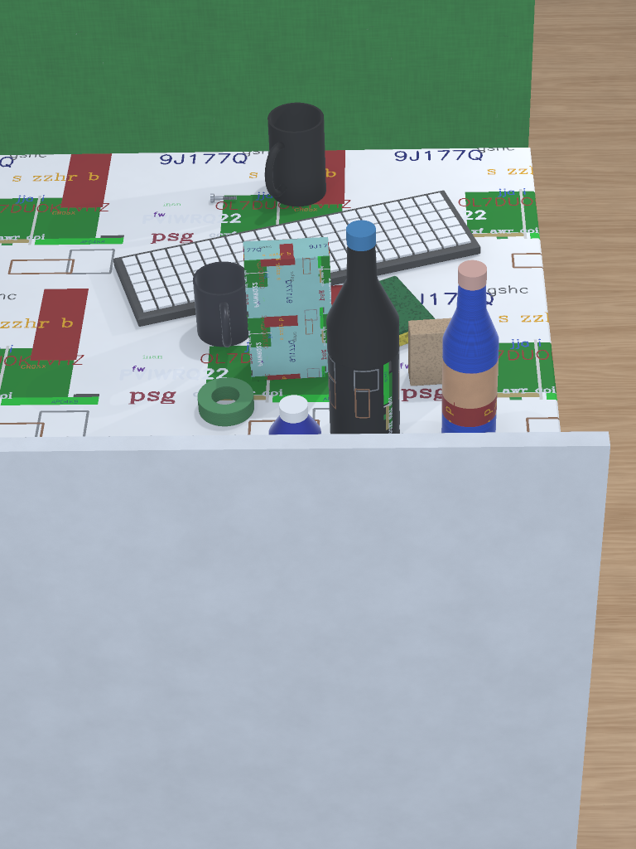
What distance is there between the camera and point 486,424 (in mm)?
2220

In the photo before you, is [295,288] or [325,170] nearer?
[295,288]

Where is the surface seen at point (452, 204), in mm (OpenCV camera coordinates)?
(170, -278, 2580)

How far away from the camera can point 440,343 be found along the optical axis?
229.4 centimetres

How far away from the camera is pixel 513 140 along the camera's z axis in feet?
9.410

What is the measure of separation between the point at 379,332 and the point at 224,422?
26.8 cm

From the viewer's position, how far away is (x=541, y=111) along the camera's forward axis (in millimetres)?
4076

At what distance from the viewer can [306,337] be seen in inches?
90.91

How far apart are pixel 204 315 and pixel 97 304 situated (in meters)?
0.163

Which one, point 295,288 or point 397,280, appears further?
point 397,280

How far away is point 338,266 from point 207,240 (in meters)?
0.174

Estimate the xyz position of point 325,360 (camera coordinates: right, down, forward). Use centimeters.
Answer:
(0.9, -7.3, 233.2)

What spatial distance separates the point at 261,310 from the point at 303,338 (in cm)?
6.3

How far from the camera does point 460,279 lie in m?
2.113

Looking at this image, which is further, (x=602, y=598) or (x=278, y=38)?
(x=602, y=598)

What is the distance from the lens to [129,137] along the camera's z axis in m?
2.877

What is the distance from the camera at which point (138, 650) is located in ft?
6.708
